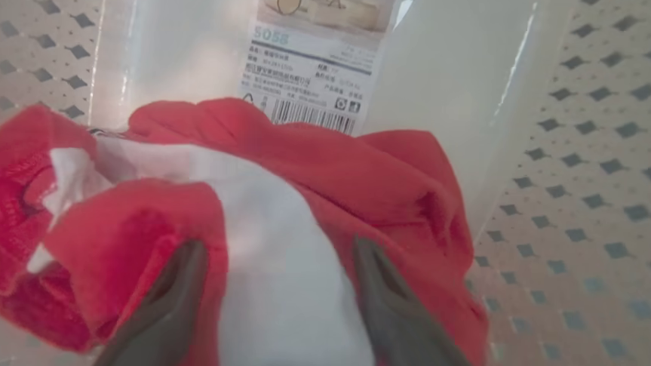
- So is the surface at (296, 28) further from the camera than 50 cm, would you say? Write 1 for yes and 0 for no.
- 0
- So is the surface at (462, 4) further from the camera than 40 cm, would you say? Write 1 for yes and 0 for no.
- 0
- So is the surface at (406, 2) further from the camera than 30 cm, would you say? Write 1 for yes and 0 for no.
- 0
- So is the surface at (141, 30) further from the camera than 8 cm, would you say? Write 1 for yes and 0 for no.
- 1
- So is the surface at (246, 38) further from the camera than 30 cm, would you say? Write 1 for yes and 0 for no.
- 0
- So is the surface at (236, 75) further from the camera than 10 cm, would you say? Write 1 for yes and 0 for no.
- 1
